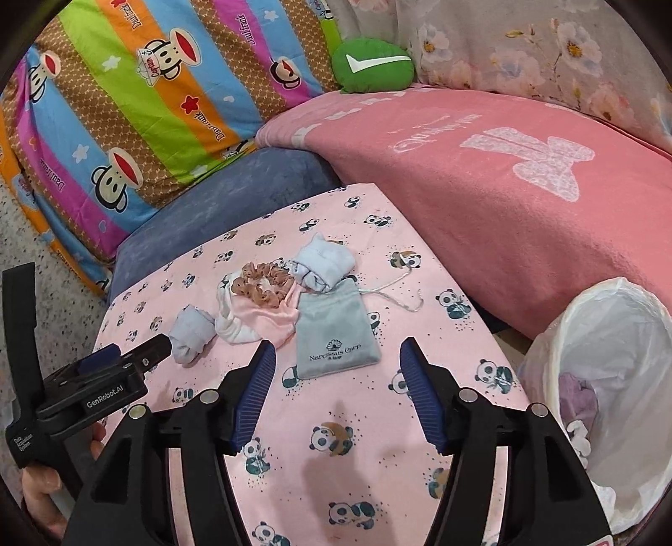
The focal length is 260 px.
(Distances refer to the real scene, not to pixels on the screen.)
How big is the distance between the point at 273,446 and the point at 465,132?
0.547m

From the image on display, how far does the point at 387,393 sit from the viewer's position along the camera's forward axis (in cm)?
19.3

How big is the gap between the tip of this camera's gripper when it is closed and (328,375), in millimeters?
100

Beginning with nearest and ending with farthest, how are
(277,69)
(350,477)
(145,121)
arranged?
(350,477), (145,121), (277,69)

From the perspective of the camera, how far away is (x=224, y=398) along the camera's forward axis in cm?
7.6

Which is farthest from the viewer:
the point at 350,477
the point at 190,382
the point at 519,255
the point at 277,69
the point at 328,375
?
the point at 277,69

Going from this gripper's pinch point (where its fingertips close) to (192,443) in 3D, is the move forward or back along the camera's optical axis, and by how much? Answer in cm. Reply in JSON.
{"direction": "back", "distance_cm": 7.5}

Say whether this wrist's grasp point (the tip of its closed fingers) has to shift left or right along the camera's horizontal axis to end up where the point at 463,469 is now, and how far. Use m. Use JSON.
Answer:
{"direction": "right", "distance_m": 0.030}

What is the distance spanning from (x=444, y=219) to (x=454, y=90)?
70.4 centimetres

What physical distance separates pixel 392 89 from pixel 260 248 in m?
0.938

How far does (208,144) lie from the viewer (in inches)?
29.33

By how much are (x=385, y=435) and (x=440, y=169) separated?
13.59 inches

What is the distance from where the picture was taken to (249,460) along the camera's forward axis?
178 mm

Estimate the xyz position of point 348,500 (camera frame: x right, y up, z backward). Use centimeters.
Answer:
(0.8, -16.0, -14.2)

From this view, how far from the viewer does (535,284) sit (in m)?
0.280

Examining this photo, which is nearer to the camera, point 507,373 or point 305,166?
point 507,373

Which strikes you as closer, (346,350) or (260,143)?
(346,350)

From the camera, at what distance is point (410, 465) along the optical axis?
0.490ft

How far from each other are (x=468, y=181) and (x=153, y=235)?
0.783 m

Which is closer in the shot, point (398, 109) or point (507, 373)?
point (507, 373)

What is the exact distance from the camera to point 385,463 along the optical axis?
0.156 meters

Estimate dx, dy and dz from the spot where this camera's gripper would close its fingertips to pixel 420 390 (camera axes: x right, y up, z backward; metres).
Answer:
(0.030, -0.004, 0.040)

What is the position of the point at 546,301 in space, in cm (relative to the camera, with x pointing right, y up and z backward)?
(28.7, -2.6, -27.4)

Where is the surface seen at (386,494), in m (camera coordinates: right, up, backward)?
(0.035, -0.151, -0.139)

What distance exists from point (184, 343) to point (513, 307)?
1.474 feet

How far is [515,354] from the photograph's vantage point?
375mm

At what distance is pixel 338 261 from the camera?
0.272m
